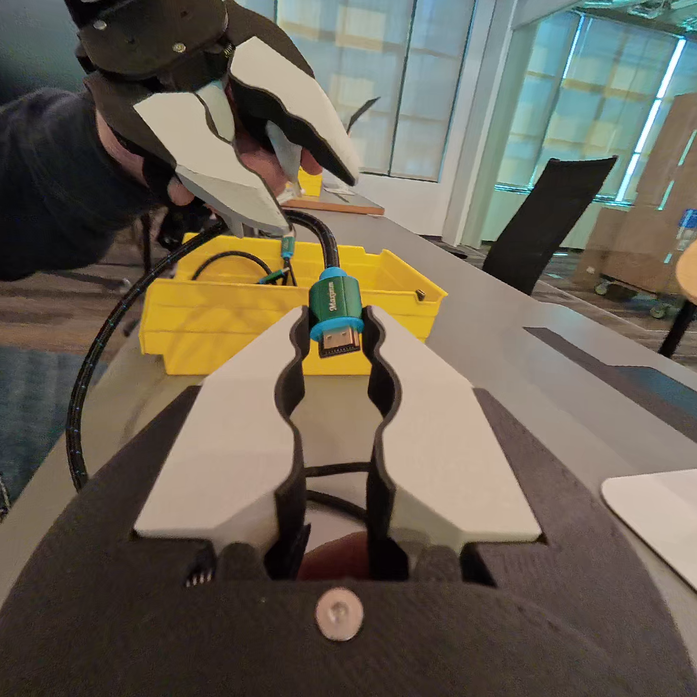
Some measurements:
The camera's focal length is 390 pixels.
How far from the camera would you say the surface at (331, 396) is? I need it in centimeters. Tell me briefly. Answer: About 38.8 centimetres.
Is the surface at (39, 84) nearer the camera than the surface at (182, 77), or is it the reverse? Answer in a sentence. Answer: The surface at (182, 77) is nearer.
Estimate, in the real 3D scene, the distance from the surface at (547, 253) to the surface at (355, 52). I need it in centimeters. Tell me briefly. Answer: ~453.8 centimetres
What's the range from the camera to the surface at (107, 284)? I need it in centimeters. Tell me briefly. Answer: Roughly 246.9 centimetres from the viewpoint.
